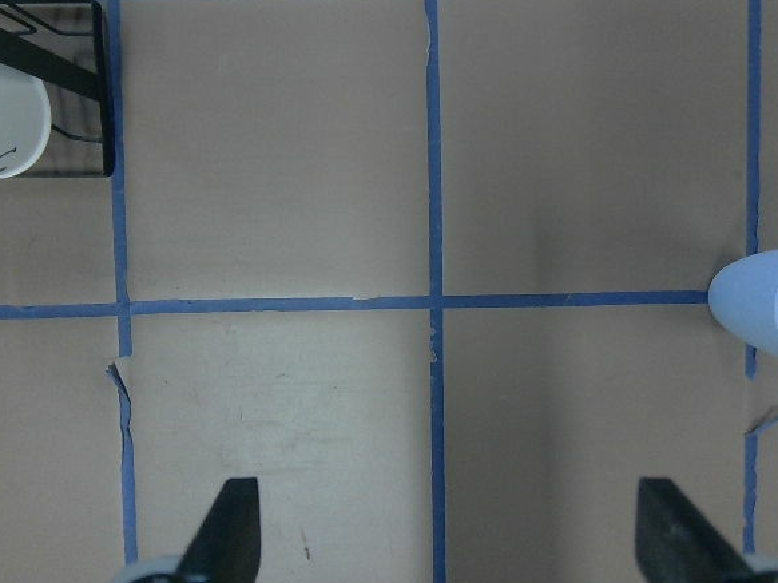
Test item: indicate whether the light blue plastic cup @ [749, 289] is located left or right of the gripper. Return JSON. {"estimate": "right"}
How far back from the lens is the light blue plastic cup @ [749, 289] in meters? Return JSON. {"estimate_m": 0.404}
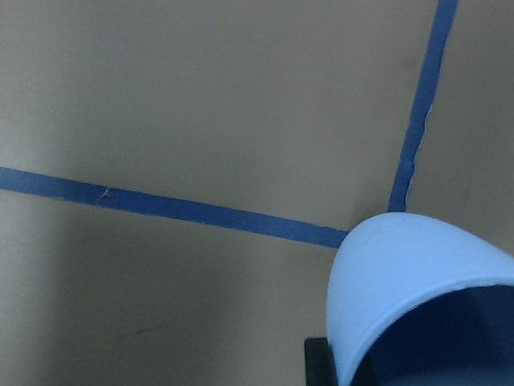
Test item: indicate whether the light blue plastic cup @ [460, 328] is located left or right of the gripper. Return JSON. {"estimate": "right"}
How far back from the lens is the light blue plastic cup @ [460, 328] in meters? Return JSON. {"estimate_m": 0.203}
